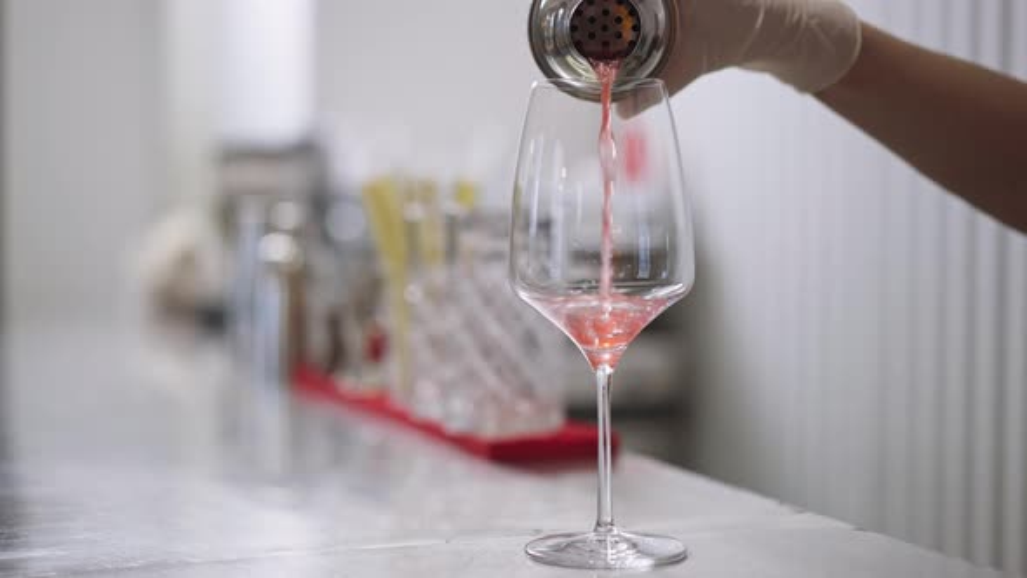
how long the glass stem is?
7.8 centimeters
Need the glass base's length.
7.6 centimeters
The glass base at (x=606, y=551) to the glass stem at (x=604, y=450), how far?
4.8 centimeters
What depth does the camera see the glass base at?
88.0 centimeters
